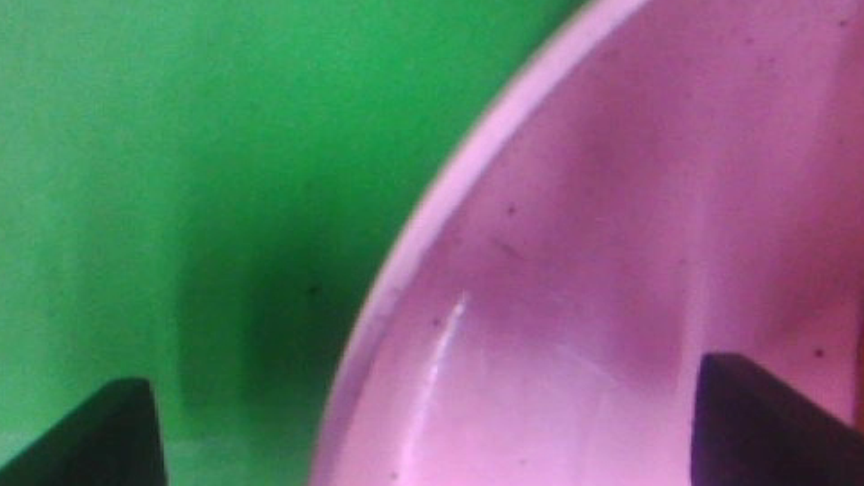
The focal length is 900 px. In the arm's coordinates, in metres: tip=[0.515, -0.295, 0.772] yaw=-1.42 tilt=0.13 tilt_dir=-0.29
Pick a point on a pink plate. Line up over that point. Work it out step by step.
Pink plate: at (553, 393)
Spot straight below the gripper: (407, 411)
Error right in the picture ≈ 0.021 m
Error up in the picture ≈ 0.003 m
Picture right, in the arm's axes = (cos(yaw), sin(yaw)) = (cos(-1.42), sin(-1.42)) = (0.150, -0.989)
Picture up, in the arm's axes = (-sin(yaw), cos(yaw)) = (0.989, 0.150)
Move = error right × picture right + error up × picture up = 0.021 × (0.150, -0.989) + 0.003 × (0.989, 0.150) = (0.006, -0.020) m
Goal = tip + move = (0.515, -0.295) + (0.006, -0.020) = (0.521, -0.315) m
Length of the move = √(0.006² + (-0.020)²) = 0.021 m
Already lined up (within 0.02 m)? 0.021 ≥ 0.02, so no
